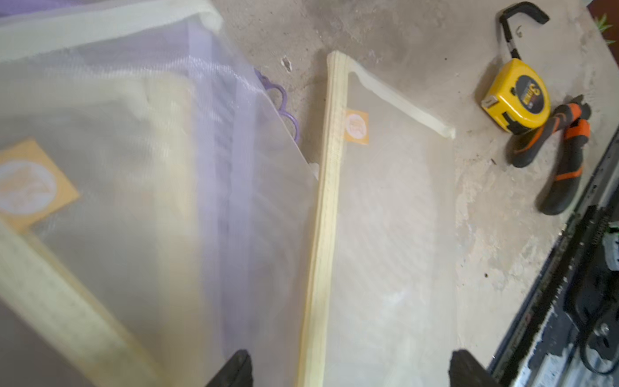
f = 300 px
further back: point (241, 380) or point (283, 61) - Point (283, 61)
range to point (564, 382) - 221 mm
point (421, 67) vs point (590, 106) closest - Point (421, 67)
